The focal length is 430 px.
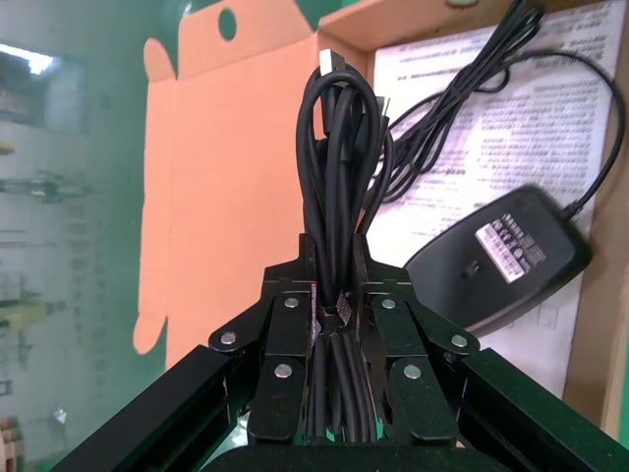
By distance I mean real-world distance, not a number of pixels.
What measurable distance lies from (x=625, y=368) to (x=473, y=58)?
176 mm

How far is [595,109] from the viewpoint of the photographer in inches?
7.91

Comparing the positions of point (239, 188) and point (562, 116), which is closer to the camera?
point (562, 116)

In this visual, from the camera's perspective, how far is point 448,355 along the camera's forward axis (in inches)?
4.15

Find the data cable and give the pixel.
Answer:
(338, 147)

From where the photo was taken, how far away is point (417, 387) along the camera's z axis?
0.293 ft

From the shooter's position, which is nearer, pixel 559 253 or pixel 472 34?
pixel 559 253

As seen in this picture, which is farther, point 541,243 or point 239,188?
point 239,188

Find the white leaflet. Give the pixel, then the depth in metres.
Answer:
(522, 108), 0.223 metres

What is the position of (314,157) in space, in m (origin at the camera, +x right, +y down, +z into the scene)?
(0.000, -0.027, 0.149)

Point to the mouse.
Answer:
(499, 259)

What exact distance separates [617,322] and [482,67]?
5.59 inches

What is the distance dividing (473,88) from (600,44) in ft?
0.191

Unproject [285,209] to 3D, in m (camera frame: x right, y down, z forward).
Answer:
(-0.022, -0.019, 0.315)

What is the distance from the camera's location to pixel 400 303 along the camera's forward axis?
12.2 centimetres

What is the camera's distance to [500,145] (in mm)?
232

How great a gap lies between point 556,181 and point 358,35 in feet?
0.495

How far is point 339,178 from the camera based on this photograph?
14.5 centimetres

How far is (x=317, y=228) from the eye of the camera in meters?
0.151

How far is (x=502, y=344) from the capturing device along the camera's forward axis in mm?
233
